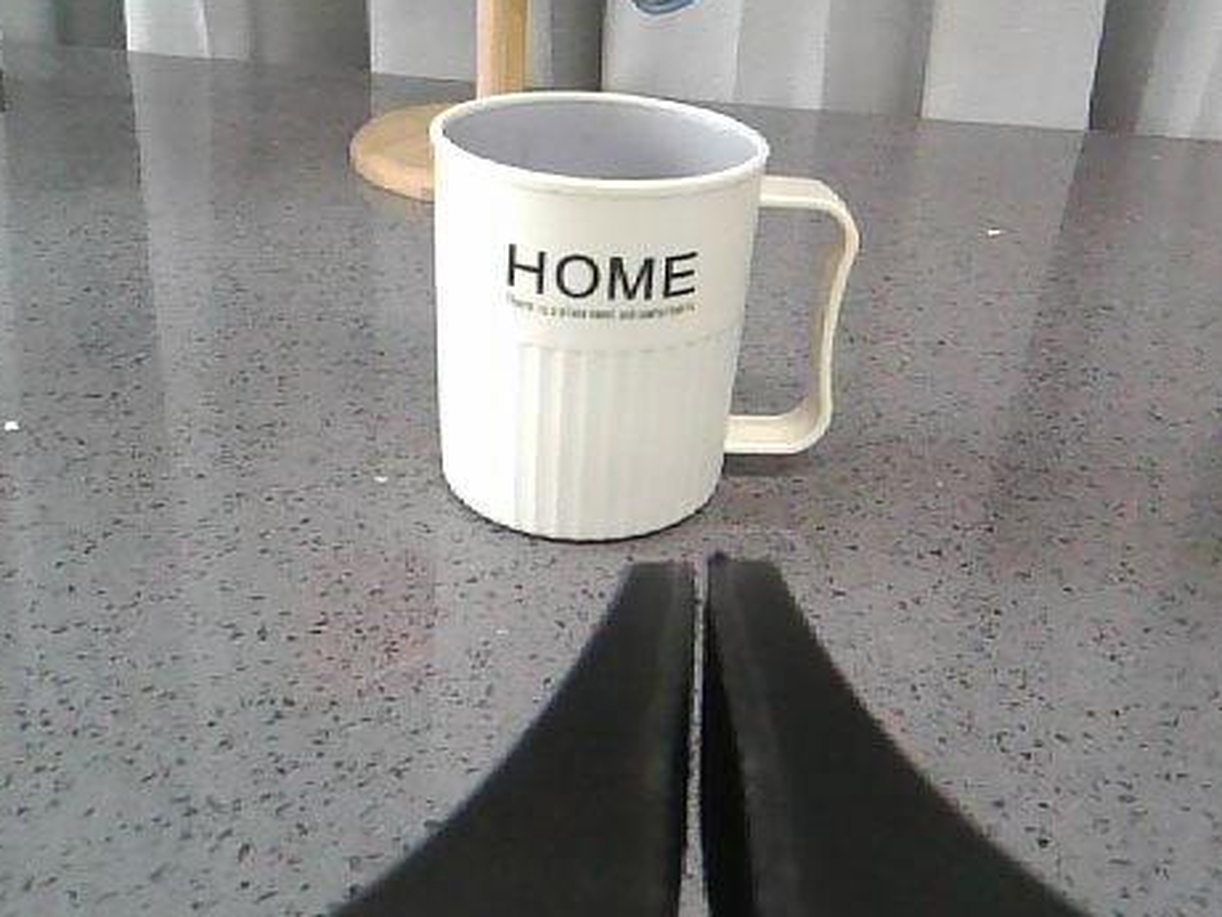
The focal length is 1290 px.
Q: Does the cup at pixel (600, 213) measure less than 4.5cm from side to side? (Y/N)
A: N
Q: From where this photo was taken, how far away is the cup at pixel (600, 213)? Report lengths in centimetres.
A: The camera is 28.6cm from the cup at pixel (600, 213).
